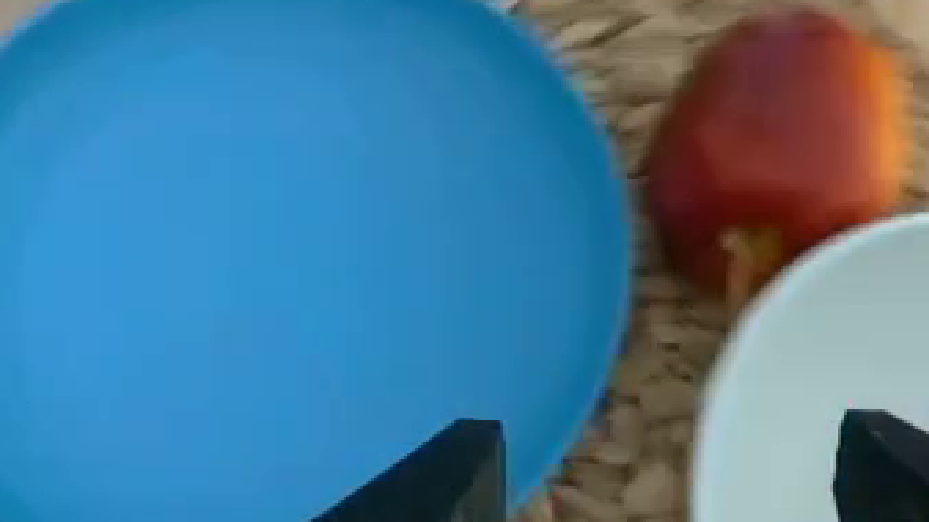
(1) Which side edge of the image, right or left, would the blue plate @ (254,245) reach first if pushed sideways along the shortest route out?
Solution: left
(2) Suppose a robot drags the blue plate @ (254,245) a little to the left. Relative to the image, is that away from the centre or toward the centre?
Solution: away from the centre
